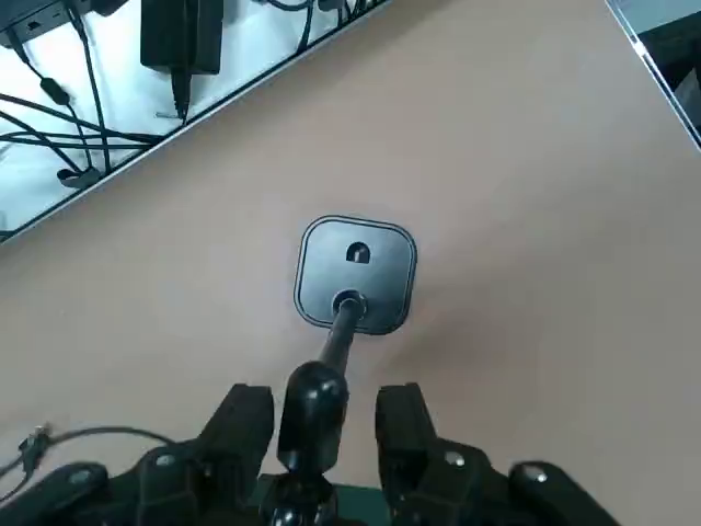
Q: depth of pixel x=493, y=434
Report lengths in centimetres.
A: 46.5 cm
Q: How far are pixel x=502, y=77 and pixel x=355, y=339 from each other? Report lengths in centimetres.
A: 33.3 cm
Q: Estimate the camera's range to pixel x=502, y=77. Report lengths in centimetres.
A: 46.8 cm
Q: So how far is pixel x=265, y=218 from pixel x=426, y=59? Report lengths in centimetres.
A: 25.3 cm
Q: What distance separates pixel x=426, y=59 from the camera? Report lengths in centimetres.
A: 47.0 cm
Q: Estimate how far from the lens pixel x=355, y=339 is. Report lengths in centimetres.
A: 47.0 cm
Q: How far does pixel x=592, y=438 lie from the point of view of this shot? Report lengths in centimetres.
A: 46.2 cm
